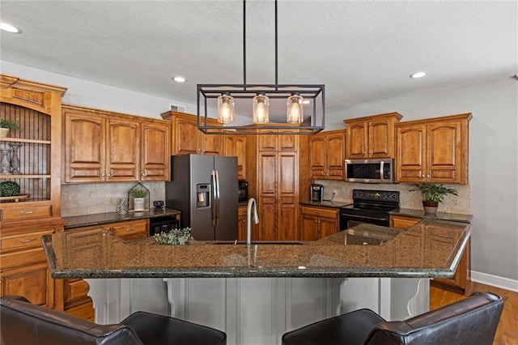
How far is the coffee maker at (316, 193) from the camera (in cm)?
489.8
